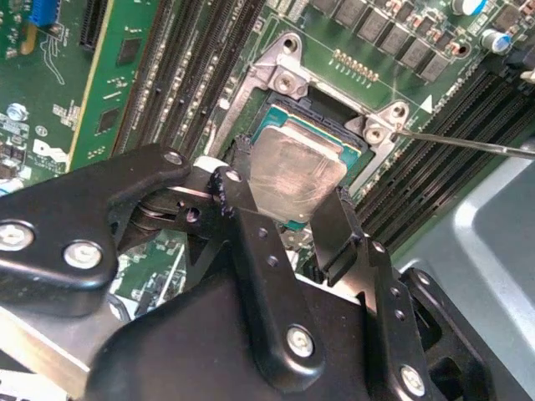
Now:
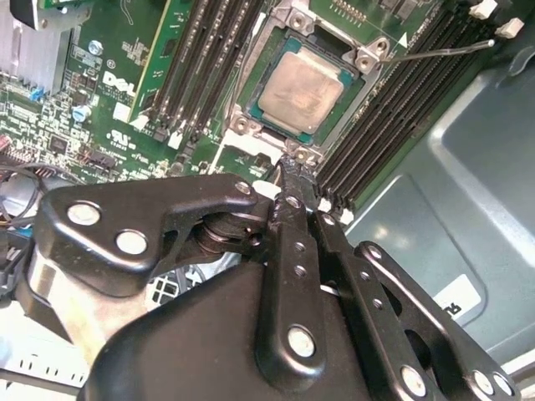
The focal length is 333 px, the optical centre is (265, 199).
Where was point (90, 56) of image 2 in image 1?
[12, 122]
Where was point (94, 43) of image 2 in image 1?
[14, 107]
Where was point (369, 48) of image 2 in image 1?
[381, 115]
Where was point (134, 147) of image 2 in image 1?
hidden
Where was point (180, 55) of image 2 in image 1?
[130, 120]
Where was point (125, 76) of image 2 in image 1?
[62, 145]
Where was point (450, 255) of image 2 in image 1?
out of view
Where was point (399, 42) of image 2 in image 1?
[422, 106]
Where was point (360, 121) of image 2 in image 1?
[368, 200]
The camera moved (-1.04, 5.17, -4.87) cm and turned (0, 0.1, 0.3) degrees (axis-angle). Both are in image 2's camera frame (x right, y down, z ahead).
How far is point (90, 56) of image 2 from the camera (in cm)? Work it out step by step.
Same point in image 1: (12, 122)
Lens distortion: small
Corrected for the turn = (12, 122) rotated by (0, -0.1, -0.3) degrees = (11, 123)
Shift in x = 11 - 90 = -79 px
Pixels from centre = 11 - 265 = -254 px
Depth = (focal length * move right - pixels from centre * move ahead) / shift = (333 * (-1.04) - (-254) * (-4.87)) / (-79) = (-346.32 - 1236.98) / (-79) = -1583.3 / (-79) = 20.0 cm
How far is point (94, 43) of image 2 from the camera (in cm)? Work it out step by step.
Same point in image 1: (14, 107)
Lens distortion: small
Corrected for the turn = (14, 107) rotated by (0, -0.1, -0.3) degrees = (13, 108)
Shift in x = 13 - 94 = -81 px
Pixels from centre = 13 - 265 = -252 px
Depth = (focal length * move right - pixels from centre * move ahead) / shift = (333 * (-1.04) - (-252) * (-4.87)) / (-81) = (-346.32 - 1227.24) / (-81) = -1573.56 / (-81) = 19.4 cm
